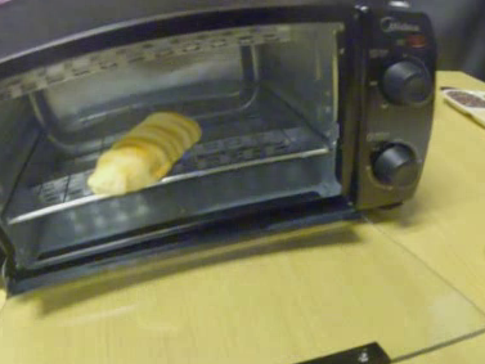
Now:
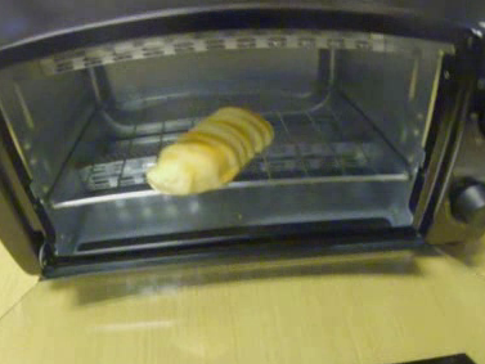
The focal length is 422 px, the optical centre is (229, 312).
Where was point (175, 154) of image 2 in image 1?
[110, 159]
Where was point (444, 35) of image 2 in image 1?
[335, 15]
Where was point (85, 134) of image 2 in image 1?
[33, 156]
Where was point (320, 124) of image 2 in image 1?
[252, 119]
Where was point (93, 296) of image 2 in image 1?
[57, 303]
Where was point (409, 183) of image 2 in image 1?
[331, 155]
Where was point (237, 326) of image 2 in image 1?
[192, 309]
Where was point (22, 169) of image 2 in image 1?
out of view
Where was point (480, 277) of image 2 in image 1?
[420, 236]
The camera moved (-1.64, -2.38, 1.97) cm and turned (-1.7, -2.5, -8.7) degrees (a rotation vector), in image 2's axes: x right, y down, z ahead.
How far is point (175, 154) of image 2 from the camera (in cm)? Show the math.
Match in image 1: (110, 159)
Lens distortion: too large to triangulate
Estimated depth ~ 23.7 cm
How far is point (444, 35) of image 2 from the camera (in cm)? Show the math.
Match in image 1: (335, 15)
Lens distortion: too large to triangulate
Estimated depth ~ 15.0 cm
